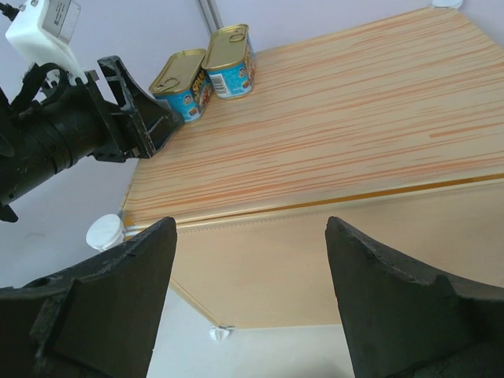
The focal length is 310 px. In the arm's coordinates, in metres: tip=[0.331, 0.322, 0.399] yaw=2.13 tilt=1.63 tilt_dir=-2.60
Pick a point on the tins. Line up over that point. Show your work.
Tins: at (182, 82)
Spot straight below the gripper: (285, 292)
Offset right in the image ≈ -0.098 m
Offset up in the image ≈ 0.255 m
Image right, in the arm's axes = (cos(yaw), sin(yaw)) = (cos(2.13), sin(2.13)) = (-0.531, 0.848)
Image up, in the arm's axes = (-sin(yaw), cos(yaw)) = (-0.848, -0.531)
Move = offset right × image right + offset up × image up = -0.098 × (-0.531, 0.848) + 0.255 × (-0.848, -0.531) = (-0.164, -0.219) m
New position = tip + move = (0.331, 0.322) + (-0.164, -0.219) = (0.167, 0.103) m
Distance to move = √((-0.164)² + (-0.219)²) = 0.274 m
Lined up before the move (within 0.02 m)? 0.274 ≥ 0.02, so no
